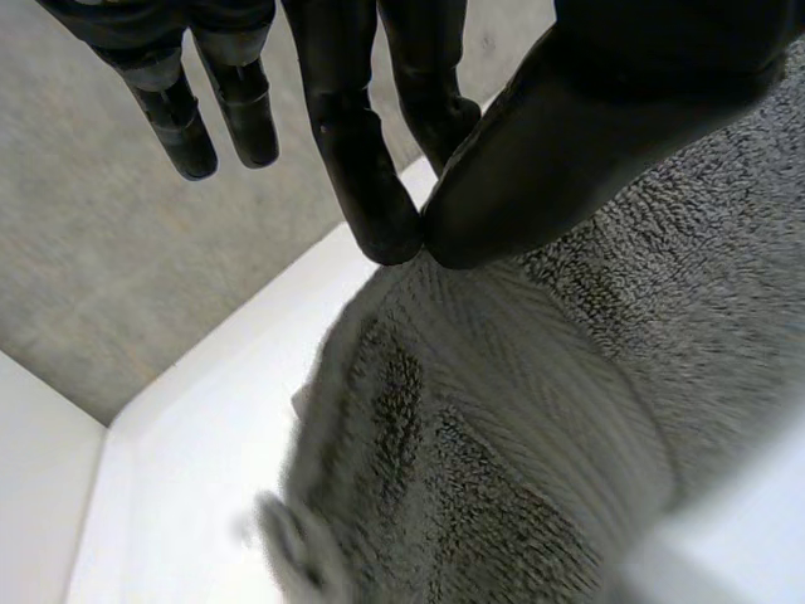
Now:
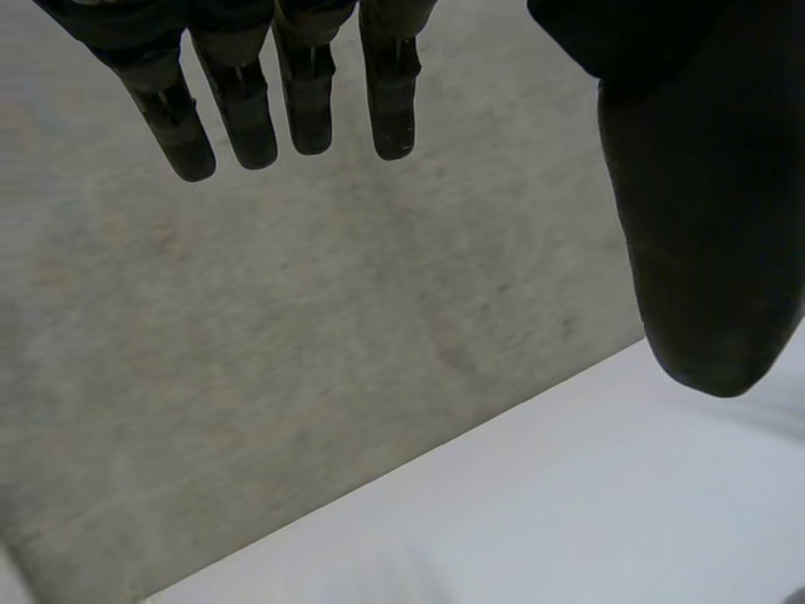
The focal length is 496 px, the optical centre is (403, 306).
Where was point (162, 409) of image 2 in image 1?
[112, 196]
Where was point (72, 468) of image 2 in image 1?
[42, 271]
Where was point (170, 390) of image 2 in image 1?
[112, 175]
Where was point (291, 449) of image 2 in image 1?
[253, 212]
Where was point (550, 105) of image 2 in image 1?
out of view
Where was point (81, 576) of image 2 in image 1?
[95, 367]
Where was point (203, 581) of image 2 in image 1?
[210, 342]
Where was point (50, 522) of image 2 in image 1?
[44, 326]
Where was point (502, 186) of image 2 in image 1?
out of view
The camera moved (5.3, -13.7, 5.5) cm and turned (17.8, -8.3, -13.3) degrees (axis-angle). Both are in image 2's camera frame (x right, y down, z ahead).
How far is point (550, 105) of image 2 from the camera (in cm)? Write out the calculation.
In image 1: out of view, so can't triangulate
Depth: about 71.5 cm
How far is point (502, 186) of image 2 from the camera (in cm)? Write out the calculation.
In image 1: out of view, so can't triangulate
Depth: about 70.5 cm
